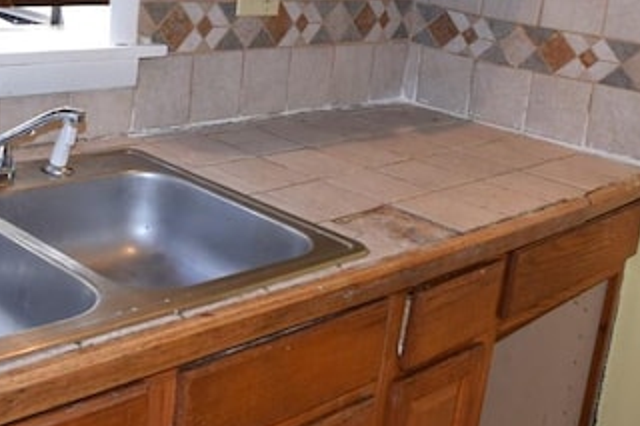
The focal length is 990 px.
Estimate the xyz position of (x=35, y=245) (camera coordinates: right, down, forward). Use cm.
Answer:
(-38, 4, 129)

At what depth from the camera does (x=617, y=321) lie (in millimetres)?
2190

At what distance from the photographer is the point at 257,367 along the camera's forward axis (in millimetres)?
1258

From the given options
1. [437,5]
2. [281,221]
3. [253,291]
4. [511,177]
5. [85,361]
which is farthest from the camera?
[437,5]

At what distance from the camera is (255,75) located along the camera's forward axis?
79.8 inches

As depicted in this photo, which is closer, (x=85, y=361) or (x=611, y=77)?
(x=85, y=361)

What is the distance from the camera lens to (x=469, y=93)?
233 centimetres

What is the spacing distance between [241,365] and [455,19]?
132cm

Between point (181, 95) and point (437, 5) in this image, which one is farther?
point (437, 5)

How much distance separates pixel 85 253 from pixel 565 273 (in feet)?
2.83

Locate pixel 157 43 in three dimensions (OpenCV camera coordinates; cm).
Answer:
(-30, -32, 182)

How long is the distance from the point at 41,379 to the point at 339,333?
1.60ft

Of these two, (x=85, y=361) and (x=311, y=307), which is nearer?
(x=85, y=361)

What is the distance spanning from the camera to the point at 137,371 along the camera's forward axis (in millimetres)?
1087

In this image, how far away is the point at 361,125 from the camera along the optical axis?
2.14 meters

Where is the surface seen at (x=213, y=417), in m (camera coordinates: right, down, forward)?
(-0.13, 0.25, 1.22)

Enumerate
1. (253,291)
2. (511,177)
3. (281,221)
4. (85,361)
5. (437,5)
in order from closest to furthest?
(85,361)
(253,291)
(281,221)
(511,177)
(437,5)

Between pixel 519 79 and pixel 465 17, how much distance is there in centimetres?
19

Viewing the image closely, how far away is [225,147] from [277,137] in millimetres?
149

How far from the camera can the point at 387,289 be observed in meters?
1.40

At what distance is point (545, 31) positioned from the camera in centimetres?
219

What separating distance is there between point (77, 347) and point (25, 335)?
57 mm

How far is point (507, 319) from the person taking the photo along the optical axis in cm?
175
